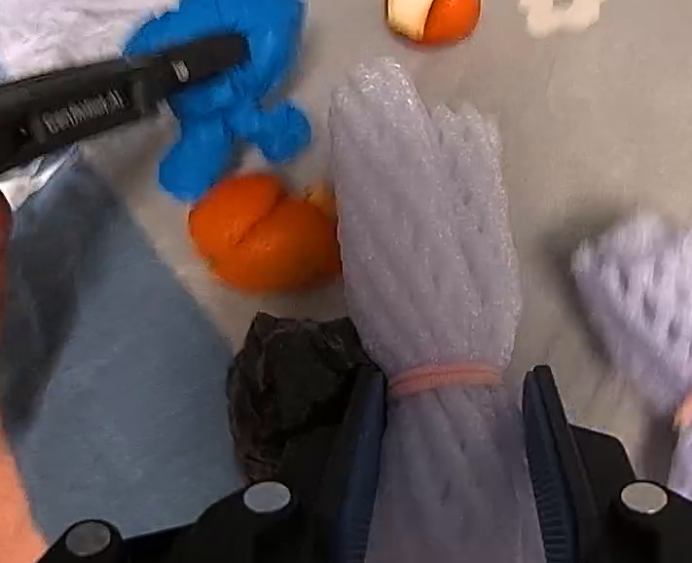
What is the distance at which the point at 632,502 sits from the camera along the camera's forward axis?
0.225 ft

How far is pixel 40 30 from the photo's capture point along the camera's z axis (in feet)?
1.609

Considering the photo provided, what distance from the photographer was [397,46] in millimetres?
286

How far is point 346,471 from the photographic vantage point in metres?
0.086

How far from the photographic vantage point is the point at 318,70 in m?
0.300

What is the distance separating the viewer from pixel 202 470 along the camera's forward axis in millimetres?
218

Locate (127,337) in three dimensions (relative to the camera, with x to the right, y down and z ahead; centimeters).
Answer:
(-10.2, 2.7, 26.4)

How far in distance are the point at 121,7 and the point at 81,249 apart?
0.815ft

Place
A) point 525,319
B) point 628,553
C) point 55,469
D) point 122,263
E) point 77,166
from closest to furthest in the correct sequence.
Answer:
point 628,553 → point 525,319 → point 55,469 → point 122,263 → point 77,166

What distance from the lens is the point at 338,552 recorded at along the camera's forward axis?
0.071 metres

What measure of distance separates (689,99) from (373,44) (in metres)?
0.162

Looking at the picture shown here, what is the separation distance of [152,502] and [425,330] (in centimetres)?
15.7

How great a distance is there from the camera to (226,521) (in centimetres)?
7.3

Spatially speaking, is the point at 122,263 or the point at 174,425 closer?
the point at 174,425

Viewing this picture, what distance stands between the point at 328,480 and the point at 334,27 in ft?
0.938

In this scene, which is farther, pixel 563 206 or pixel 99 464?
pixel 99 464

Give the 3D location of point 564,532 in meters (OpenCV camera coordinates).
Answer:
(0.028, 0.034, 0.072)

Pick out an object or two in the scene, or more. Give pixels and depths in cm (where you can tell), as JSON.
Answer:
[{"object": "glove", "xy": [229, 78], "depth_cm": 22.4}, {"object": "white foam fruit net", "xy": [433, 224]}, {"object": "black crumpled wad", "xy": [287, 385], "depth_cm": 15.8}]
